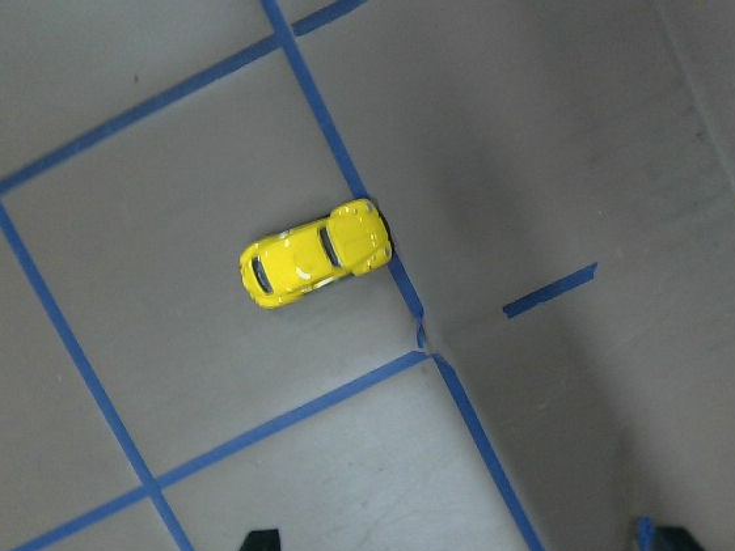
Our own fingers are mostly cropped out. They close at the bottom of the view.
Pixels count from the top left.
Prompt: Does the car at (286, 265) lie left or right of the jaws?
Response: left

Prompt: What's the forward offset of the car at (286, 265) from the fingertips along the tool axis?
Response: 252 millimeters

